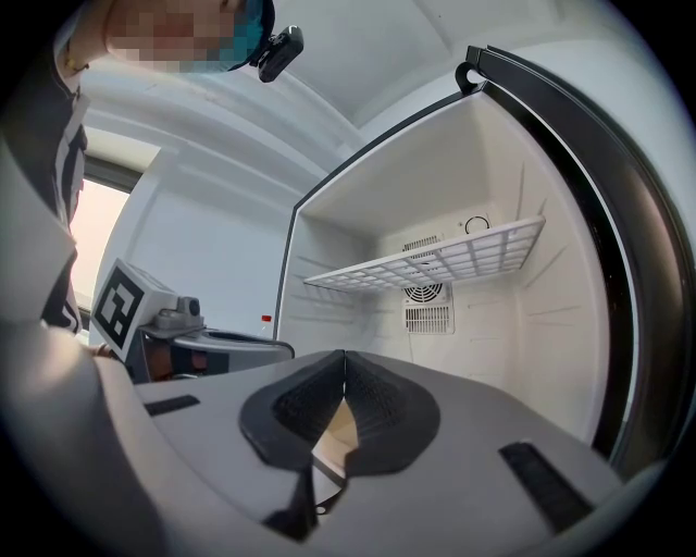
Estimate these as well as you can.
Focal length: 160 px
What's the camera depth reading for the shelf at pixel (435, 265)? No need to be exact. 8 inches, roughly.
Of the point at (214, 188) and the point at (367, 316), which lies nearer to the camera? I'd say the point at (367, 316).
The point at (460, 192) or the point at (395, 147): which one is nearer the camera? Should be the point at (395, 147).
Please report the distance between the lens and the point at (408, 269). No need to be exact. Around 9 inches.
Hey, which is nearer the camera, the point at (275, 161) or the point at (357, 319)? The point at (357, 319), I think.
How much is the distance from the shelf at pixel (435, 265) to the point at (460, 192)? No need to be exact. Roughly 7 inches.
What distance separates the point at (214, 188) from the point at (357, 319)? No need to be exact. Estimated: 37 inches.
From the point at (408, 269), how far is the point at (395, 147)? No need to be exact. It comes to 7 inches.
